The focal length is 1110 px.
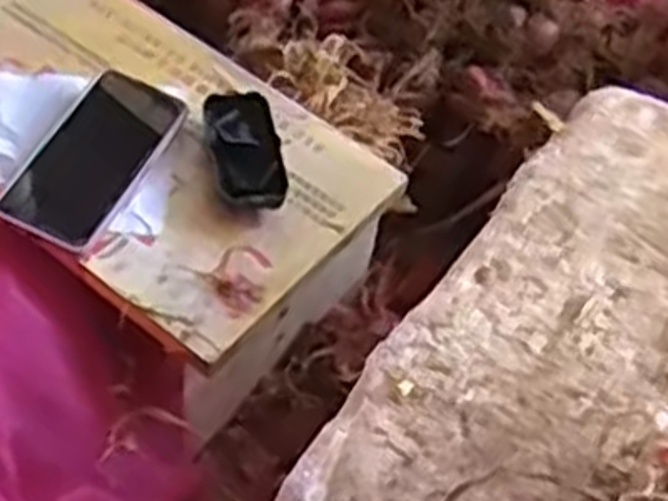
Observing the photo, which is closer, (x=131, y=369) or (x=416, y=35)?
(x=131, y=369)

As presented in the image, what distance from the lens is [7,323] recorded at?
2.403 ft

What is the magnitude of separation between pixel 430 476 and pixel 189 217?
1.050 ft

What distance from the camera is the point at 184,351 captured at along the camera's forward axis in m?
0.739

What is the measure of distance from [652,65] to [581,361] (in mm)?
436

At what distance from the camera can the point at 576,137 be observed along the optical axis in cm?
72.4

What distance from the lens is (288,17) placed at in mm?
1028

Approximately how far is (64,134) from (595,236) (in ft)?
1.291

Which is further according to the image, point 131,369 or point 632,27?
point 632,27

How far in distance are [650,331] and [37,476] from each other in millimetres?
406

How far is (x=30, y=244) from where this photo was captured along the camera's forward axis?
76.6 cm

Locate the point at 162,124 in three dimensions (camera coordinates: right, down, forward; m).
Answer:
(-0.130, -0.096, 0.838)

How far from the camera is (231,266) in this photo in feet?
2.587

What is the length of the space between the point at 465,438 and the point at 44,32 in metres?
0.528

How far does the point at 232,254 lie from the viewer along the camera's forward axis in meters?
0.795

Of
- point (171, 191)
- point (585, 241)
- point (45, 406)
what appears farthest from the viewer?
point (171, 191)

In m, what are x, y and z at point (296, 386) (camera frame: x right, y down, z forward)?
(-0.031, 0.111, 0.904)

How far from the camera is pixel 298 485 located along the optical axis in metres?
0.568

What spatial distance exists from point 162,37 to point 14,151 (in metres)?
0.179

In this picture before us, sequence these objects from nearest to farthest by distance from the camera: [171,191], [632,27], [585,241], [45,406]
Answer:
1. [585,241]
2. [45,406]
3. [171,191]
4. [632,27]

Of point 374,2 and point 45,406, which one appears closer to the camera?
point 45,406

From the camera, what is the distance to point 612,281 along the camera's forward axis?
65.0 cm

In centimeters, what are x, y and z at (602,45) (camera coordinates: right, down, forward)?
(23.6, -18.1, 100.2)
